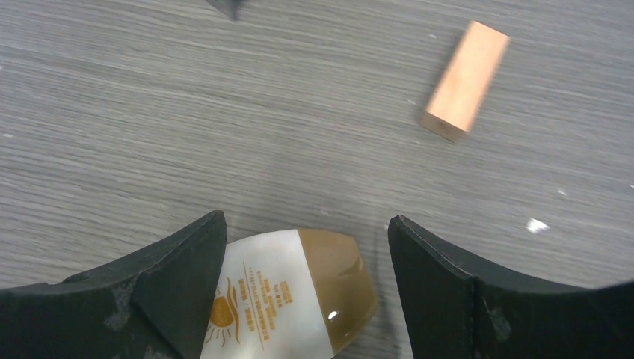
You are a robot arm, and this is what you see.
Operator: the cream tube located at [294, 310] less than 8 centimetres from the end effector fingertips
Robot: Yep.
